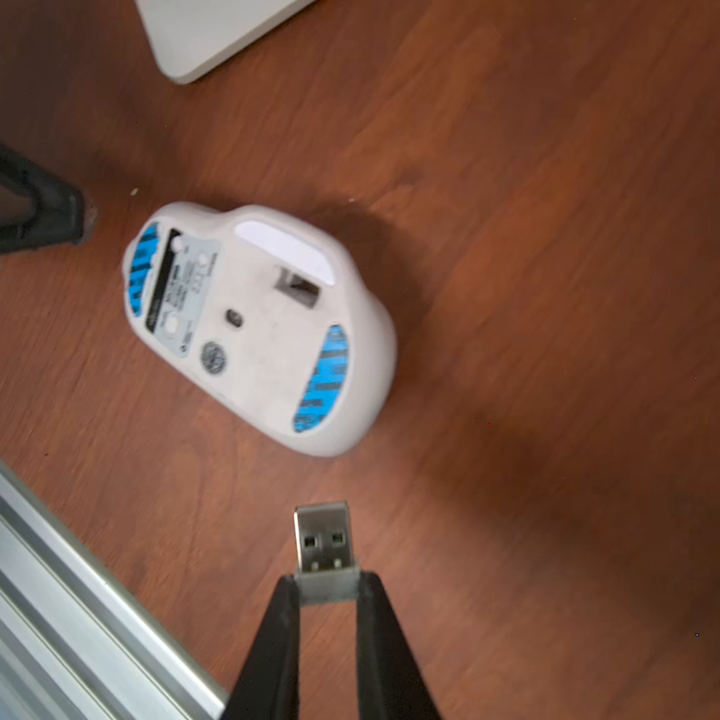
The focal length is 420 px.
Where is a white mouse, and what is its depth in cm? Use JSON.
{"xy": [248, 302], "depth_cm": 13.9}
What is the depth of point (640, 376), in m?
0.137
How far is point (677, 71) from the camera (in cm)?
13.3
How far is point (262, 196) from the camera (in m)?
0.171
